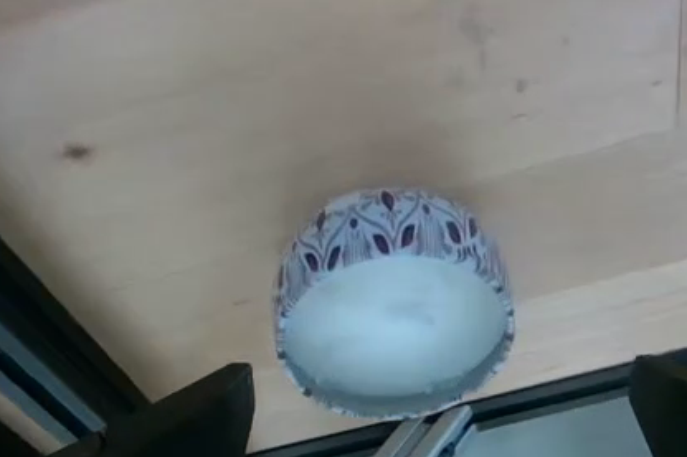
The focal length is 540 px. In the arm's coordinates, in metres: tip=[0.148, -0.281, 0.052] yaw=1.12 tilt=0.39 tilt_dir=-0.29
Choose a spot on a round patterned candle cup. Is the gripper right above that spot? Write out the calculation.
Round patterned candle cup: pixel (393, 302)
Where the gripper would land: (424, 293)
Offset right in the picture ~ -0.008 m
Offset up in the picture ~ -0.003 m
Picture right, in the arm's axes = (cos(yaw), sin(yaw)) = (cos(1.12), sin(1.12)) = (0.436, 0.900)
Picture up, in the arm's axes = (-sin(yaw), cos(yaw)) = (-0.900, 0.436)
Move = offset right * picture right + offset up * picture up = -0.008 * (0.436, 0.900) + (-0.003) * (-0.900, 0.436) = (-0.001, -0.009) m
Goal = tip + move = (0.148, -0.281) + (-0.001, -0.009) = (0.147, -0.290) m
Length of the move = sqrt((-0.001)**2 + (-0.009)**2) = 0.009 m
Lined up (within 0.02 m)? 0.009 < 0.02, so yes
